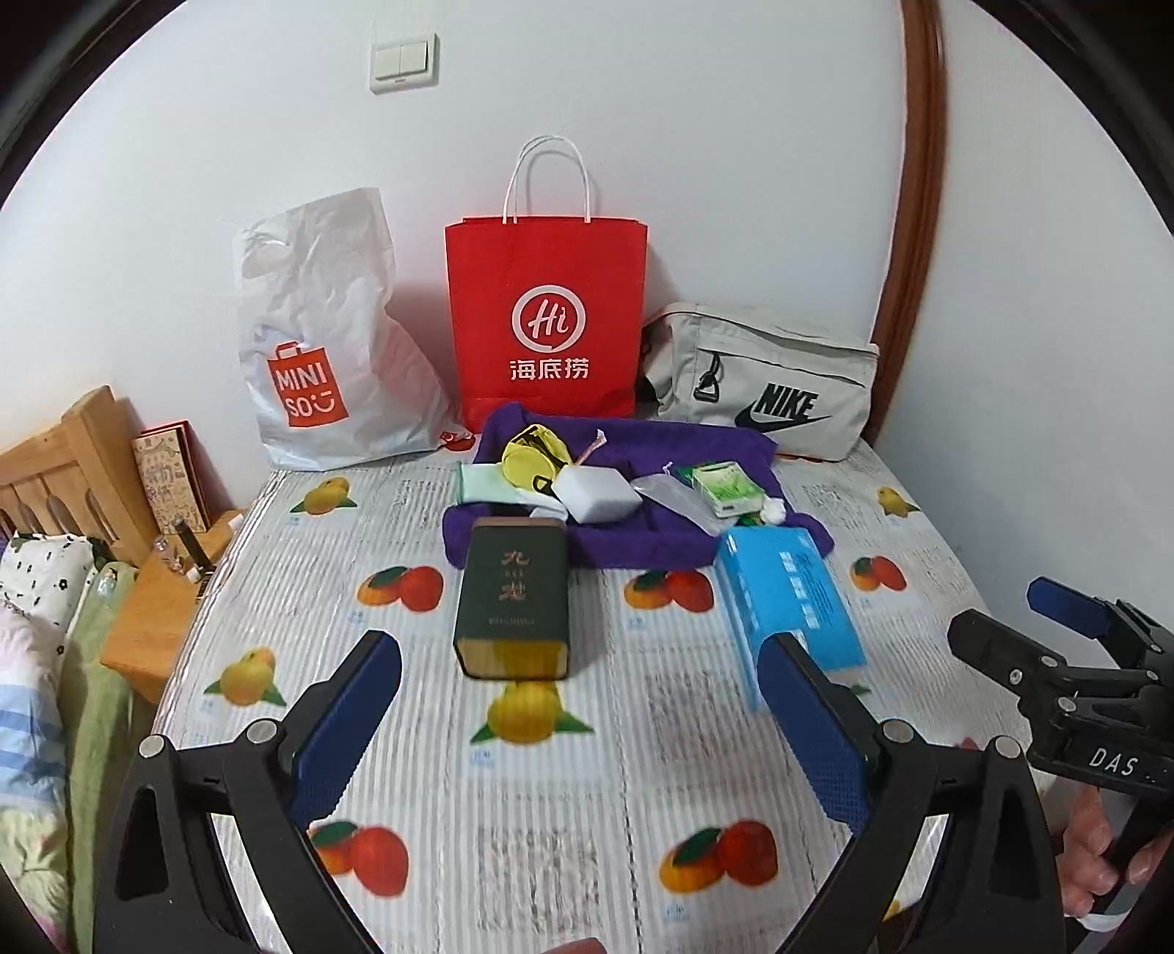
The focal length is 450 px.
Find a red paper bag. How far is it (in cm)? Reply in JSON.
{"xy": [546, 309], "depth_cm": 48.2}
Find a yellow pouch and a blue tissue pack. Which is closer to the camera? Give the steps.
Yellow pouch: at (531, 456), depth ≈ 43.1 cm
Blue tissue pack: at (789, 588), depth ≈ 33.1 cm
Comparison: 33.1 < 43.1
Closer: blue tissue pack
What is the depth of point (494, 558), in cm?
33.9
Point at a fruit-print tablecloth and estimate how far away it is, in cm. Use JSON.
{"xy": [587, 808], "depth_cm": 25.3}
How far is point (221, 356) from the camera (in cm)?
52.8
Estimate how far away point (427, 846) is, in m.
0.222
